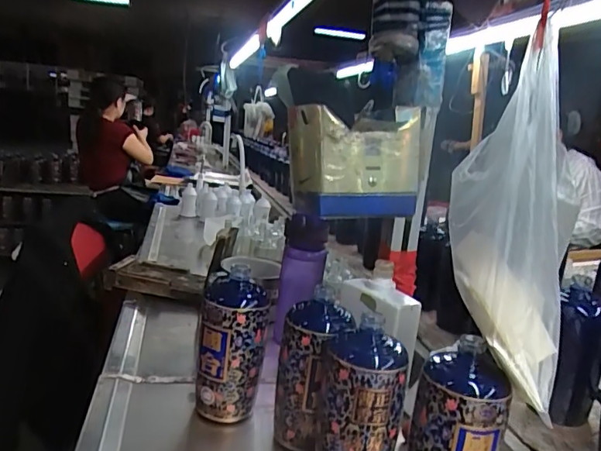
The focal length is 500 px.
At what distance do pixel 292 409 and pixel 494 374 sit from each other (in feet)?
0.73

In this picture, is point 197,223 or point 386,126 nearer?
point 386,126

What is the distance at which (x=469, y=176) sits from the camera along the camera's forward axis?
0.51m

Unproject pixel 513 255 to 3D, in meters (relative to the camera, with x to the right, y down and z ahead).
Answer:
(0.187, 0.026, 0.440)

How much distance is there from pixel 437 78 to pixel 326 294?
0.33 metres

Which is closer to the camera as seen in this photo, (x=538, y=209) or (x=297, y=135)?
(x=538, y=209)

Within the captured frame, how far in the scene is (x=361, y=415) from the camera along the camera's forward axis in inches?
18.72

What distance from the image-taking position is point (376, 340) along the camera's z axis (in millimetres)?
499

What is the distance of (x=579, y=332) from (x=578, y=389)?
3.22 inches

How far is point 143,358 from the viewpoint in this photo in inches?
32.37

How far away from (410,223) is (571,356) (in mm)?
268

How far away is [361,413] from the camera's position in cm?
47.5

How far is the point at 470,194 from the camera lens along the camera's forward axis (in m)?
0.51

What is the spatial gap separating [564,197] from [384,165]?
21.9 cm

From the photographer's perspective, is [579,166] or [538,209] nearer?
[538,209]

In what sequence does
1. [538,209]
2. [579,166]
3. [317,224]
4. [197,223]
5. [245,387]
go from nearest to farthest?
[538,209]
[245,387]
[317,224]
[197,223]
[579,166]

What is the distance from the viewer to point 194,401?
660 mm

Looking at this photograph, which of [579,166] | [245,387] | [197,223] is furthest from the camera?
[579,166]

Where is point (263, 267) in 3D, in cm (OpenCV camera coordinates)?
(-7.2, 8.3, 98.7)

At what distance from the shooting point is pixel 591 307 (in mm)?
636

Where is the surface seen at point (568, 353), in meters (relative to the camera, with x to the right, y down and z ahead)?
(0.347, 0.166, 0.649)

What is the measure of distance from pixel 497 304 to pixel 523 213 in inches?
3.32

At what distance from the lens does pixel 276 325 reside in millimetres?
935
